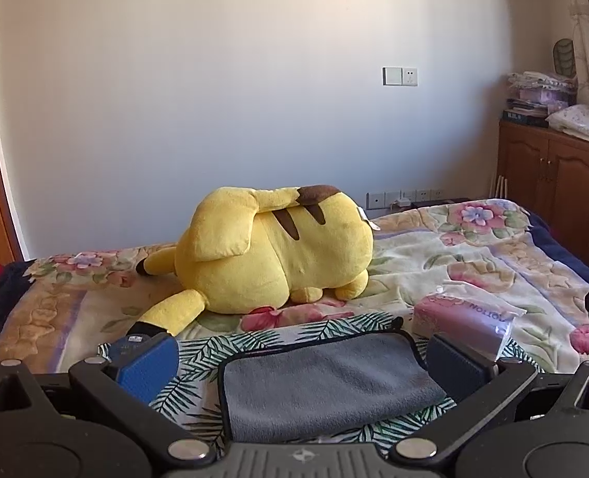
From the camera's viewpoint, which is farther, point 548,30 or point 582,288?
point 548,30

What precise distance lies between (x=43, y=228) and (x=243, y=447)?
198.7 centimetres

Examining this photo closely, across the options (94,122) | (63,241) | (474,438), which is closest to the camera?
(474,438)

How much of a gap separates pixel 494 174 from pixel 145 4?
74.92 inches

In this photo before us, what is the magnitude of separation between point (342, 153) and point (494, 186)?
86.5 centimetres

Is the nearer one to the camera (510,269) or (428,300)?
(428,300)

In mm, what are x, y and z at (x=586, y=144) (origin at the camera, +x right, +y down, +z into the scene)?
(1161, -386, 1181)

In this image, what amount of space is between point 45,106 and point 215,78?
31.62 inches

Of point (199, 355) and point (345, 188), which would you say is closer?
point (199, 355)

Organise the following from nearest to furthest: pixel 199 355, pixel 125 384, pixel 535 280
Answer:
pixel 125 384 < pixel 199 355 < pixel 535 280

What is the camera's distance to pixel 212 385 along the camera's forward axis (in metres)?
0.511

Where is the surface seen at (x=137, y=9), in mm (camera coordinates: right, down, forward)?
(-674, -978, 1328)

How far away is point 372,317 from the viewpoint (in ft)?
2.130

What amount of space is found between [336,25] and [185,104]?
0.738 meters

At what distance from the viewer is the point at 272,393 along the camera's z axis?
18.97 inches

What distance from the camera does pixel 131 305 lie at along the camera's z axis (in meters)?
0.739

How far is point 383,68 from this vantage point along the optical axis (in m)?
1.593

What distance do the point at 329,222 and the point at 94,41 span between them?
4.575ft

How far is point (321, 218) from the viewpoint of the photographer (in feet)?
2.369

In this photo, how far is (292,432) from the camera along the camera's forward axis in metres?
0.413

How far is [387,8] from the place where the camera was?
58.50 inches

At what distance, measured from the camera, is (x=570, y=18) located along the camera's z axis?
1.259 meters

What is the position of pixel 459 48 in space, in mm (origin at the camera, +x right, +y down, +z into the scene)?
(792, -932, 1588)
